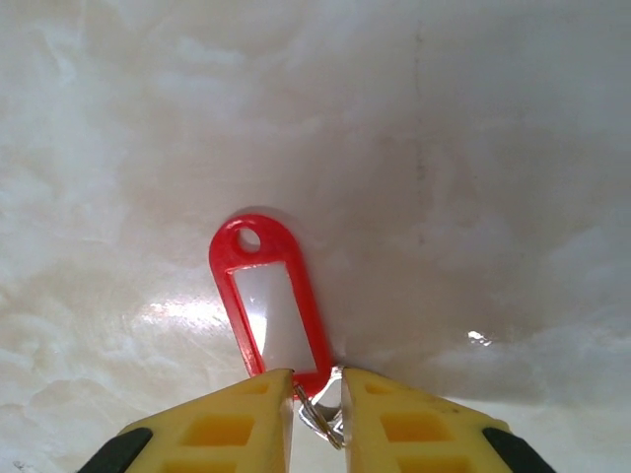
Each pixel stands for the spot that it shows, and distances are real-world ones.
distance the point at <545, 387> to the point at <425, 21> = 8.3 cm.
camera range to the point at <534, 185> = 7.4 cm.
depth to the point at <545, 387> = 8.9 cm.
